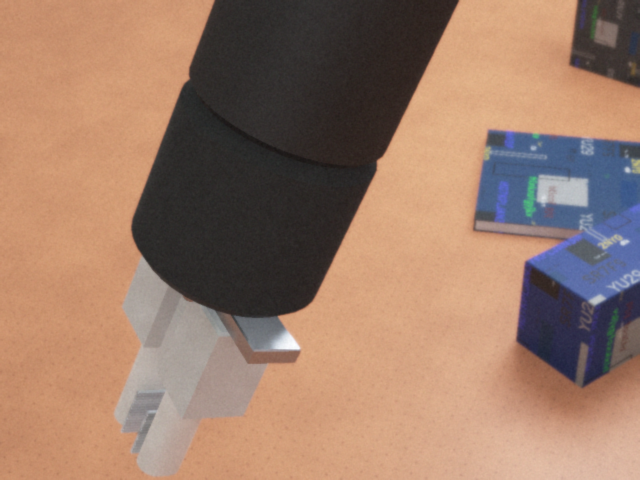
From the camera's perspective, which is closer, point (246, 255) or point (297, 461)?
point (246, 255)

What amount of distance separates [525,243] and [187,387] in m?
0.598

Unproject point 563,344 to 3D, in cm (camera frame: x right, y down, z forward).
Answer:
(16.7, 7.2, 79.1)

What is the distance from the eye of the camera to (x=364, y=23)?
0.311 m

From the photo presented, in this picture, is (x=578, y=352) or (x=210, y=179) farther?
(x=578, y=352)

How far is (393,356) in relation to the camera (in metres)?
0.823

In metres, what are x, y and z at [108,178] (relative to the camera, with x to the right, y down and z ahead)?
(-0.188, -0.055, 1.025)

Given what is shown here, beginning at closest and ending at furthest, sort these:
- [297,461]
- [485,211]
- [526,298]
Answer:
[297,461], [526,298], [485,211]

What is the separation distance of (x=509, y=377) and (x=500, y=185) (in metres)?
0.234

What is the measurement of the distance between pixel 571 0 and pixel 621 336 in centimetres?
65.0

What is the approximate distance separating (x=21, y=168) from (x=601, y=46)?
582mm

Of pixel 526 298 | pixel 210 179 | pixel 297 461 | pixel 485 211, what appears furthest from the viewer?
pixel 485 211

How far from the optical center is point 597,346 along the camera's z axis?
2.552 feet

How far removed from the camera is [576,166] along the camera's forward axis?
101.1cm

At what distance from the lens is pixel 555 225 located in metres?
0.936

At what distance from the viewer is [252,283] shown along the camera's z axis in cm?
35.3

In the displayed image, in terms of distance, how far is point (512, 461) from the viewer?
73.8cm

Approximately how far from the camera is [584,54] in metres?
1.179

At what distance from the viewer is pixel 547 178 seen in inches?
39.20

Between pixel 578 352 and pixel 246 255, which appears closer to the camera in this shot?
pixel 246 255

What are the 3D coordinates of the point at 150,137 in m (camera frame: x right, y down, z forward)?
(-0.160, -0.097, 1.085)

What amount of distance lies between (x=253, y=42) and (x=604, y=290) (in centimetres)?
49.7

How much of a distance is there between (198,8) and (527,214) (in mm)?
549
